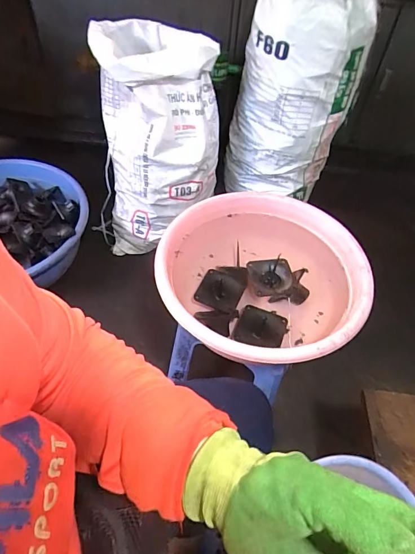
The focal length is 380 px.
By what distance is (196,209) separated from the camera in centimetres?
89.0

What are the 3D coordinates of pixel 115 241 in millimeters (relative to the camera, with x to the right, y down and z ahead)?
(-369, -142, 1537)

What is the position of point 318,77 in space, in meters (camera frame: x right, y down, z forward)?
(0.349, -0.629, 1.201)

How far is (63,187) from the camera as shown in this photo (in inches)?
59.42

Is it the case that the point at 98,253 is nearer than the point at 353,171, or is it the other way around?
the point at 98,253

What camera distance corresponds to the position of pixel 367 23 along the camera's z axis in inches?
43.63

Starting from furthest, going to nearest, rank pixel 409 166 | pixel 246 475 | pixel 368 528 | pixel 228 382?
pixel 409 166 → pixel 228 382 → pixel 246 475 → pixel 368 528

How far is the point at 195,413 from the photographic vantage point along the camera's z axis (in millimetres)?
283

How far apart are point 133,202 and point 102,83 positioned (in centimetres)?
40.2

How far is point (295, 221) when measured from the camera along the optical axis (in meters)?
0.902

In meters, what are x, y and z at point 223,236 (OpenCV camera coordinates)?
(0.038, -0.098, 0.927)

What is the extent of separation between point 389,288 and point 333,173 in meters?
0.692

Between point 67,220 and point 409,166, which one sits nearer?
point 67,220

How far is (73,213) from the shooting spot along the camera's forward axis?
4.609ft

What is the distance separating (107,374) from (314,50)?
3.953 feet

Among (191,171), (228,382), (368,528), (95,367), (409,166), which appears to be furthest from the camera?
(409,166)

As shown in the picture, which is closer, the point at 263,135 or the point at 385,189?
the point at 263,135

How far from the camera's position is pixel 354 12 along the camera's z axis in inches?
43.12

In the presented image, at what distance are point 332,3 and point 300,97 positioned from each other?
25.7 centimetres

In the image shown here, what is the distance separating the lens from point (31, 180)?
4.957ft

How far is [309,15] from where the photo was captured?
112.0cm

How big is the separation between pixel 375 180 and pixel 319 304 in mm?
1440

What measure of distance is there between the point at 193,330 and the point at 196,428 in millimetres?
402
